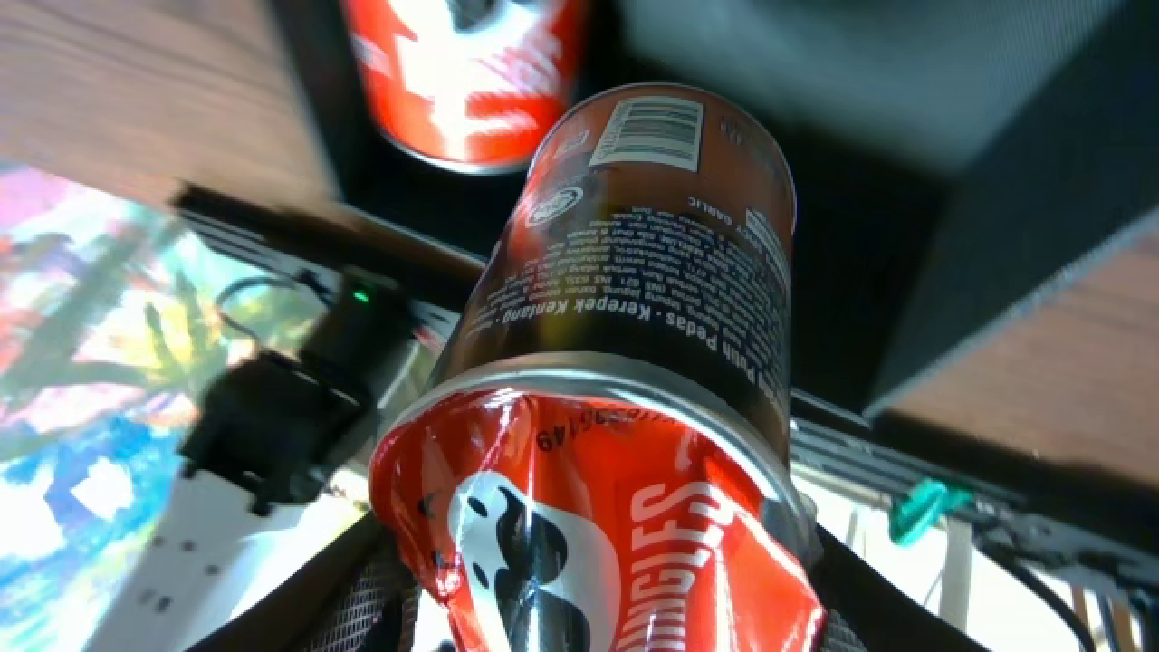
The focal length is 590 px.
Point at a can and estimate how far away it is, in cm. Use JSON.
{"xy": [468, 62], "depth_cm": 14.9}
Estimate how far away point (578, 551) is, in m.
0.073
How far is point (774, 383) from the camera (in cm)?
8.3
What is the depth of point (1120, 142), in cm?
11.5
